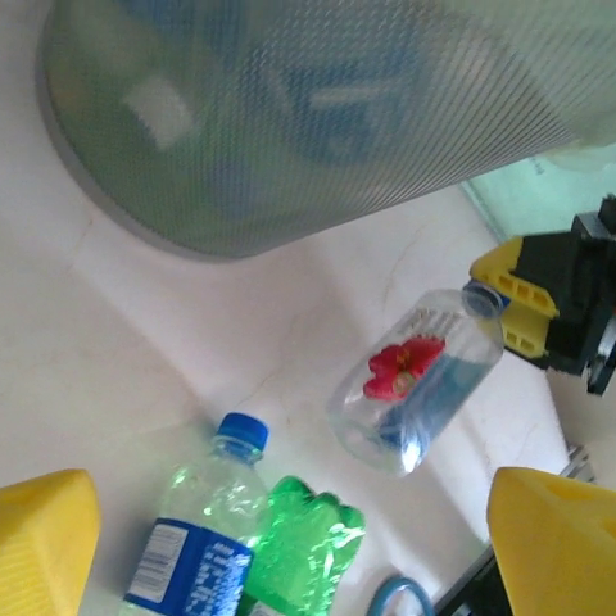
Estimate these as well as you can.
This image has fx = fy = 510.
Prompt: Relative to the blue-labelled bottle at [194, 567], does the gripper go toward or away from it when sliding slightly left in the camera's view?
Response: Toward.

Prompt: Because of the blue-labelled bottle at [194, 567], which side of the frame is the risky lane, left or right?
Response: Left.

